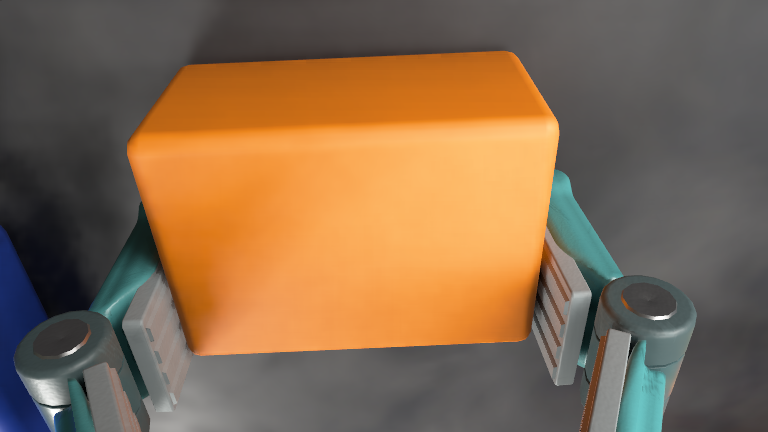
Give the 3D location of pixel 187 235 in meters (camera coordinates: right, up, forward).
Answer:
(-0.034, -0.003, 0.102)

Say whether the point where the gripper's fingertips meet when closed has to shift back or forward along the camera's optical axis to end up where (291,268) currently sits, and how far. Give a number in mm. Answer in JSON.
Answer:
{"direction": "back", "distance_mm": 29}

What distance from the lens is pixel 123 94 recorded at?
0.412 feet

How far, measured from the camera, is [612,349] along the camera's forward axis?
3.59 inches

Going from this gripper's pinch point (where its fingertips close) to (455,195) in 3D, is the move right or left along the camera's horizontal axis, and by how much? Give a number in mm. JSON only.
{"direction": "right", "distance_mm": 18}

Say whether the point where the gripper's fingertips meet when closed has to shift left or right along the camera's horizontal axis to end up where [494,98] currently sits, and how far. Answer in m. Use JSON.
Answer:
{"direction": "right", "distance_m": 0.024}

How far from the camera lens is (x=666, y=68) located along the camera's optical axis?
12.6 centimetres

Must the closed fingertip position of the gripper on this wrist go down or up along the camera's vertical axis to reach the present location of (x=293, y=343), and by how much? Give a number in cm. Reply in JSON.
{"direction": "down", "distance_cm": 1.9}

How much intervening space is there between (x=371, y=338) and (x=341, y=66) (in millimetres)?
54

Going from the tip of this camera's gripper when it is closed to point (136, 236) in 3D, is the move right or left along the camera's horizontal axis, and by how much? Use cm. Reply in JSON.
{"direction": "left", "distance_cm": 4.5}

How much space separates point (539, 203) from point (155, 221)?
6.5 centimetres

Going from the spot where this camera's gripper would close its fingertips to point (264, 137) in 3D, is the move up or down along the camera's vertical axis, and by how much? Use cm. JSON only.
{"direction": "up", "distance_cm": 1.8}

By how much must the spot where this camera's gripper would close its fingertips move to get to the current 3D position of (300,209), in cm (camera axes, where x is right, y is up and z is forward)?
(-0.8, 0.7, -3.6)

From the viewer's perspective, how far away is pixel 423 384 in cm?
18.0

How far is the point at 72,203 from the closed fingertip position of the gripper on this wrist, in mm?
69

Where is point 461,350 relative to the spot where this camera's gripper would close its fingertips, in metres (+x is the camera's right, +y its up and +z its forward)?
(0.028, -0.033, 0.036)

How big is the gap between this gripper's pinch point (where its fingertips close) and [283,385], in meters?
0.066

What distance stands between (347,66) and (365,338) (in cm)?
5.3

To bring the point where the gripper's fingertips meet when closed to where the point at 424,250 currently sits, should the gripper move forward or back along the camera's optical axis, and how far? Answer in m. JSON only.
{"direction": "back", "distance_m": 0.030}

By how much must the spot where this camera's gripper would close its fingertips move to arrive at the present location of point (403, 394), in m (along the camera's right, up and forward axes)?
(0.012, -0.049, 0.046)
